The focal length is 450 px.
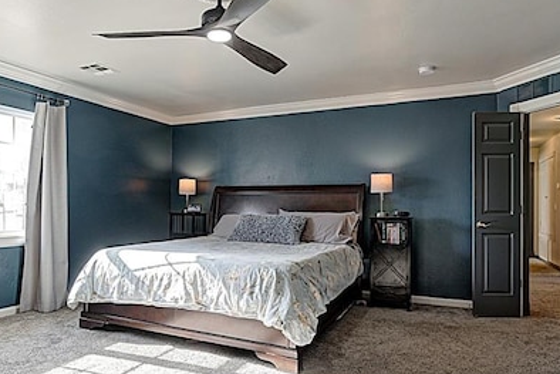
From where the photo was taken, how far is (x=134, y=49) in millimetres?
4023

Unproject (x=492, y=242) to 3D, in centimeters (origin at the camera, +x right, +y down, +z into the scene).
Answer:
(219, 58, 476)

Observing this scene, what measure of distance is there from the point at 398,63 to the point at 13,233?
423 cm

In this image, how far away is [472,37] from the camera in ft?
12.6

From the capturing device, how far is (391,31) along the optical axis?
3719mm

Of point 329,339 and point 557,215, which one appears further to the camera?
point 557,215

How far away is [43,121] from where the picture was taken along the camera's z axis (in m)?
4.68

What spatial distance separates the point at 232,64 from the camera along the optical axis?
4.48 meters

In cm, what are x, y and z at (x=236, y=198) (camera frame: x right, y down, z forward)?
(-61, 17, 628)

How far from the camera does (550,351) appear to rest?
3.51 m

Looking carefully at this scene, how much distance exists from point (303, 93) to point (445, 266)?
8.68 feet

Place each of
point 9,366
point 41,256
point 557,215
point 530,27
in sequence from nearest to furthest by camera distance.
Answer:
point 9,366 → point 530,27 → point 41,256 → point 557,215

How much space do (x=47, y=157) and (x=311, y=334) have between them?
11.2 ft

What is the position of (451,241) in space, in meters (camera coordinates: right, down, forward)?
(1.96, 0.63, 5.27)

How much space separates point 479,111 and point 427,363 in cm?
306

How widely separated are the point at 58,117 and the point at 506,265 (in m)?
4.97

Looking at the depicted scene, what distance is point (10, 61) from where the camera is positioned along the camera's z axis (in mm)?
4334

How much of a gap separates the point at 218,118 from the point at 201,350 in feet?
12.7

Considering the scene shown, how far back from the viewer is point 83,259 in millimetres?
5273

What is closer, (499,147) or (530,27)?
(530,27)

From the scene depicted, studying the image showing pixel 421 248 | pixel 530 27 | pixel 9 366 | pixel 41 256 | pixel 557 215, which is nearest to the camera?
pixel 9 366

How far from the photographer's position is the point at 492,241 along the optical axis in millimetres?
4757

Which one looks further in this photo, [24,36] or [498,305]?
[498,305]
